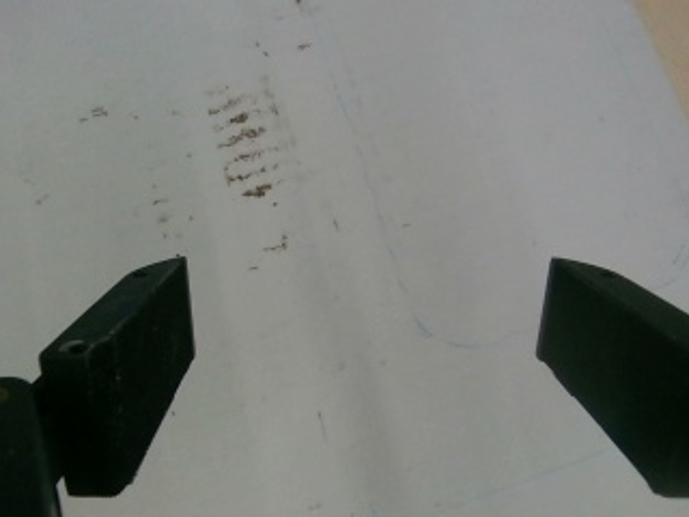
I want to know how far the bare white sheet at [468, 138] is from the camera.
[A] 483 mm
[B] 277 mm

B

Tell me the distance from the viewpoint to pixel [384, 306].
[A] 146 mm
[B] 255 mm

B

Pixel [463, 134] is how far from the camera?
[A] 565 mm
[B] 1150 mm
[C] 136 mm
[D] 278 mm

D

